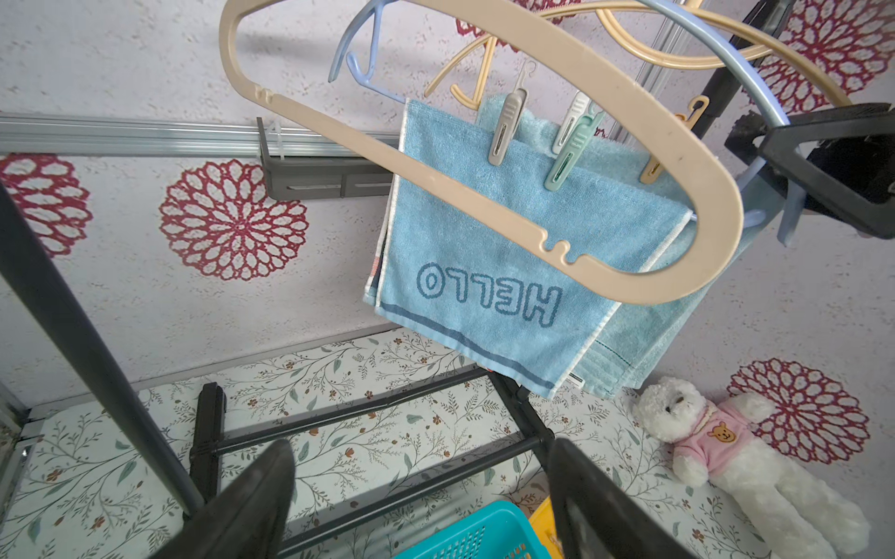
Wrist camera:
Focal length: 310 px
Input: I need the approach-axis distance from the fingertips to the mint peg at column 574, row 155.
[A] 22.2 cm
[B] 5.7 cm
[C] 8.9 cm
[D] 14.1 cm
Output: [A] 22.2 cm
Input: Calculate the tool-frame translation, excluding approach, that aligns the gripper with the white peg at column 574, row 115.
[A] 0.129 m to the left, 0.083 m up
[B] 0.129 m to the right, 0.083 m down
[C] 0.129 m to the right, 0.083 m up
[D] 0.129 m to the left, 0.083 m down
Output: [C] 0.129 m to the right, 0.083 m up
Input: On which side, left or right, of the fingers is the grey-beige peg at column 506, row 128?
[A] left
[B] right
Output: [B] right
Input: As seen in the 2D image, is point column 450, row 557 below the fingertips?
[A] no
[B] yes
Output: [B] yes
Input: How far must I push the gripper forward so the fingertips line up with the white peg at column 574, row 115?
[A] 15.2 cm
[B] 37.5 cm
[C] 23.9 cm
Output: [C] 23.9 cm
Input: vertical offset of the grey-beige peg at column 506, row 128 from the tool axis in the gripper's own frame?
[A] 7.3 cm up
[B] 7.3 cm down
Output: [A] 7.3 cm up
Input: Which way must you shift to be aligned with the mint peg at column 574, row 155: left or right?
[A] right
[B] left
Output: [A] right
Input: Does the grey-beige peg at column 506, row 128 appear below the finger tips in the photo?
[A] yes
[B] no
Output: [B] no
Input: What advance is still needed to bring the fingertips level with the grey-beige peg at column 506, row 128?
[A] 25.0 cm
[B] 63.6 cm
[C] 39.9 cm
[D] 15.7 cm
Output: [A] 25.0 cm
